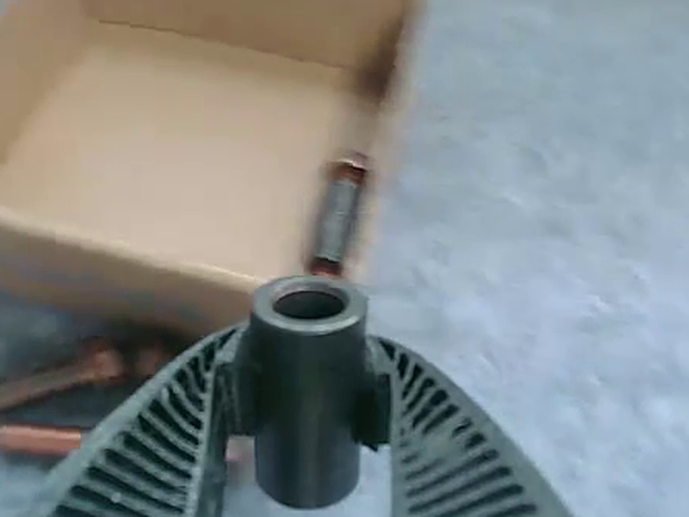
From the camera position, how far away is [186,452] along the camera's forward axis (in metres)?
0.09

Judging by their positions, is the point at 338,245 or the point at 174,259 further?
the point at 338,245

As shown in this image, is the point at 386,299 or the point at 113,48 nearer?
the point at 386,299

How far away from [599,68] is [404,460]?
0.884ft

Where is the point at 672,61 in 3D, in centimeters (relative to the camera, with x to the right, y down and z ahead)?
(15.1, -9.1, 31.7)

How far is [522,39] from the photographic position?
1.061ft

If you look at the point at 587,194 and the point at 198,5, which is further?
the point at 198,5

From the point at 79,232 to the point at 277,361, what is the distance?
0.11 m

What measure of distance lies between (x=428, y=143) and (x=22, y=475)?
0.19m

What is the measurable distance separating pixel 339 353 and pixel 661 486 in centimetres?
15.7

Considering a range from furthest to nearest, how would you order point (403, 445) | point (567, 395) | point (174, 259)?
1. point (567, 395)
2. point (174, 259)
3. point (403, 445)

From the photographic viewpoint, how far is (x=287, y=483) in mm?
117

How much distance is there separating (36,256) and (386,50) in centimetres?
16.4

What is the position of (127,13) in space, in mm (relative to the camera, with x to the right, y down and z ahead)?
(-98, -111, 311)

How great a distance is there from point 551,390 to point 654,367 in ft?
0.12

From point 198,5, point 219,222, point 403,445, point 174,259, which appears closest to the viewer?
point 403,445

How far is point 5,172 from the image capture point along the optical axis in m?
0.27

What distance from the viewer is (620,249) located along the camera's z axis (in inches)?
10.30

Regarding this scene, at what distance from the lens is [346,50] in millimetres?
300

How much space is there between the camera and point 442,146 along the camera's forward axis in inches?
11.30

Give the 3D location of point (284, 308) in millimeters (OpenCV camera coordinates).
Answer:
(-10, 8, 112)

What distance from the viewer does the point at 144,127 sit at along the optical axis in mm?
284

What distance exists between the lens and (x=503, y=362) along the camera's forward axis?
23.6cm
